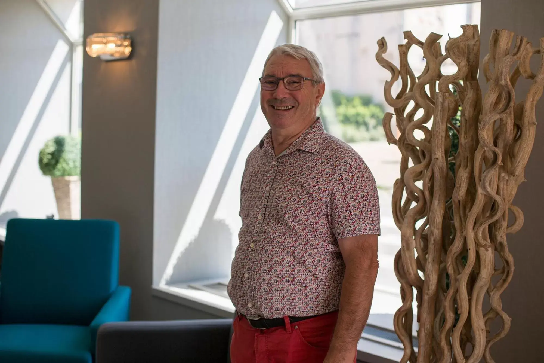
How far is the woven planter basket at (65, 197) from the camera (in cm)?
497.3
